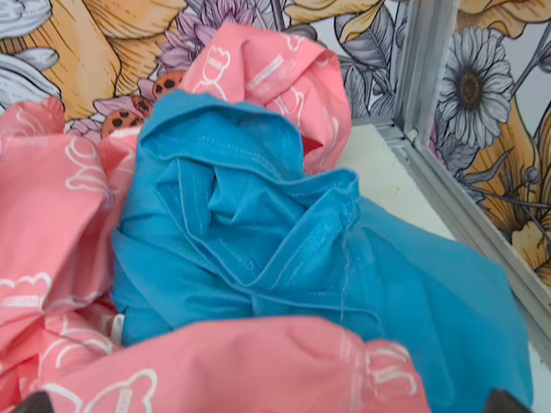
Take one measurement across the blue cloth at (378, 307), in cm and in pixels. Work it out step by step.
Physical size ~ 25.2 cm
Endpoints: (127, 196), (530, 375)
Size in the image = sqrt((530 - 127)**2 + (375 - 196)**2) = 441 px
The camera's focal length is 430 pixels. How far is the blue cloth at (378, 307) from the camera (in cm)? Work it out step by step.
Depth = focal length * physical size / size in the image = 430 * 25.2 / 441 = 24.6 cm
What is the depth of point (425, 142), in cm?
55.4
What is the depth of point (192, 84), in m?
0.355
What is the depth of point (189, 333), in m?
0.182
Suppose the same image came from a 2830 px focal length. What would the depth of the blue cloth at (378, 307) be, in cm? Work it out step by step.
Depth = focal length * physical size / size in the image = 2830 * 25.2 / 441 = 161.7 cm
